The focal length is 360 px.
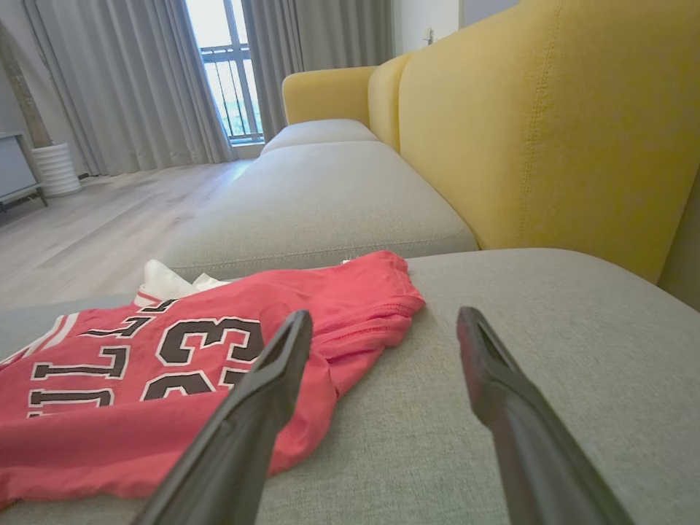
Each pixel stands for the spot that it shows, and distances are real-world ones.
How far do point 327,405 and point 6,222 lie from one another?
3089 millimetres

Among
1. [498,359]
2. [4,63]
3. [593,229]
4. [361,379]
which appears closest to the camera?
[498,359]

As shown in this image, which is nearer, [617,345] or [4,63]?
[617,345]

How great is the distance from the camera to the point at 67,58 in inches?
126.96

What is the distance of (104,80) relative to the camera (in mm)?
3321

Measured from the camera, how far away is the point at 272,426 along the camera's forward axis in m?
0.08

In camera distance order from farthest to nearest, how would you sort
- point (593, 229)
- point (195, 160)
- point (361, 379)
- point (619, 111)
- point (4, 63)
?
point (195, 160) > point (4, 63) > point (593, 229) > point (619, 111) > point (361, 379)

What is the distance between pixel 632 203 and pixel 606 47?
0.23m

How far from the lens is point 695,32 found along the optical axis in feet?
1.42

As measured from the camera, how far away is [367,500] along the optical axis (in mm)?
170

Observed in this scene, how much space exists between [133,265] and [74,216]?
1.18 m

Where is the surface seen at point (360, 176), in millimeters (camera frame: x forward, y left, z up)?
(903, -28, 209)

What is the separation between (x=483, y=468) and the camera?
7.01 inches

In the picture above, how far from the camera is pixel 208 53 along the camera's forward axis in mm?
3390

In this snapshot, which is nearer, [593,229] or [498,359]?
[498,359]

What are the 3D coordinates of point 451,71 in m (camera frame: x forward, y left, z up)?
(0.785, -0.219, 0.409)

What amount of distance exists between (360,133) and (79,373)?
5.608 ft

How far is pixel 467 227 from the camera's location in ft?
2.09

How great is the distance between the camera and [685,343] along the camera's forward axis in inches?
9.93

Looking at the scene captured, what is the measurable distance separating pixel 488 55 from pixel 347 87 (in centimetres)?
214.5

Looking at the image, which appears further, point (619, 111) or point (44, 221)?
point (44, 221)

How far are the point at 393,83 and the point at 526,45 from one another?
3.792 feet

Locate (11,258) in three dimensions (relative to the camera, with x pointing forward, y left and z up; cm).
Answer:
(176.0, 158.2, 1.7)
